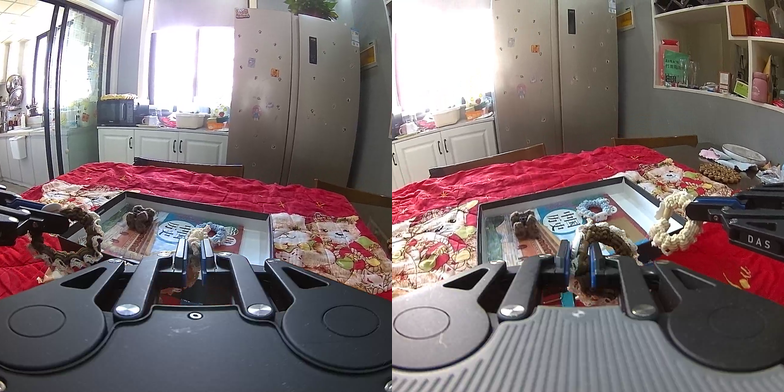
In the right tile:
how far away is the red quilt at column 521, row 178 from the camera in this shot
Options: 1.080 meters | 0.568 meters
0.568 meters
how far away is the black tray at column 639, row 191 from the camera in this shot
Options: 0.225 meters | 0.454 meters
0.454 meters
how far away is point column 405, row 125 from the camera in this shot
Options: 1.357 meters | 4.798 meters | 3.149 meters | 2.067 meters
1.357 meters
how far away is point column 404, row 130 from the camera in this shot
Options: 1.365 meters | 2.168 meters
1.365 meters
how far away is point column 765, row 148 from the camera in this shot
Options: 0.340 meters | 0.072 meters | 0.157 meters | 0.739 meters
0.739 meters
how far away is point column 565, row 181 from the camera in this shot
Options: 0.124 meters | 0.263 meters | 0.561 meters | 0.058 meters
0.561 meters
